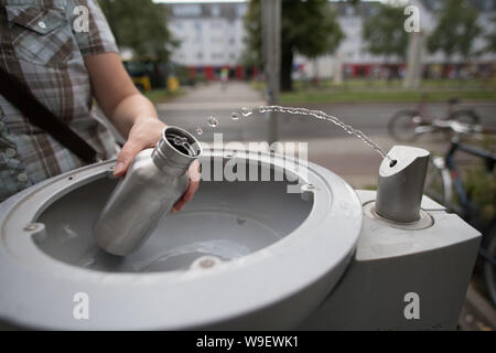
is the nozzle thinner than 9 centimetres across
(Y/N) Y
narrower than 20 centimetres, the stainless steel water bottle? (Y/N) Y
Work out how long the nozzle is. No need to be exact. Say it as you would aloud. ten centimetres
i need the depth for the nozzle
No need to be exact. Say it as you would aloud. forty-seven centimetres
distance the stainless steel water bottle @ (147, 192) and the nozzle @ (401, 184)
No need to be exact. Say it as you would aloud. thirty-one centimetres
